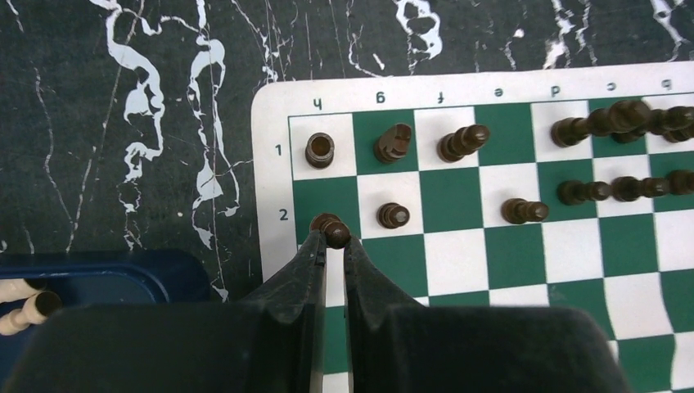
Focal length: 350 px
What is the depth value of pixel x=123, y=216? No need to be exact.

Approx. 20 cm

What's the z-distance of pixel x=199, y=300 from the camera? No need to be exact.

Approx. 18 cm

Quick one: depth of pixel x=307, y=187? No need to be exact.

Approx. 20 cm

What's the camera depth reading for pixel x=130, y=56? No need to be exact.

Approx. 20 cm

what depth is pixel x=403, y=219 at
No need to be exact.

Approx. 18 cm

Estimate depth: pixel x=250, y=251. No need to be exact.

Approx. 20 cm

